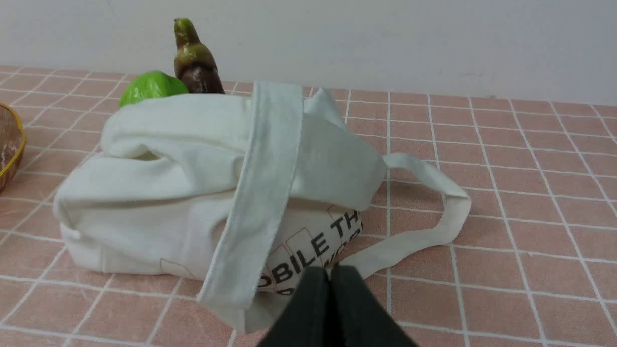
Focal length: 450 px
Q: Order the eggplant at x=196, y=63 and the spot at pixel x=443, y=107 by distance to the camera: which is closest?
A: eggplant at x=196, y=63
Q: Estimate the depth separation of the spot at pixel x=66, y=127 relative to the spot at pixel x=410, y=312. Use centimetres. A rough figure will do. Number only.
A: 17
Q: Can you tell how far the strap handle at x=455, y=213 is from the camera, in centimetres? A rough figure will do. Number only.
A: 36
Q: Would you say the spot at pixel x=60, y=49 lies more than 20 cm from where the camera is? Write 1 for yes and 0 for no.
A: 1
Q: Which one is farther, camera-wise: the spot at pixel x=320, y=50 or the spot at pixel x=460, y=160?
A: spot at pixel x=320, y=50
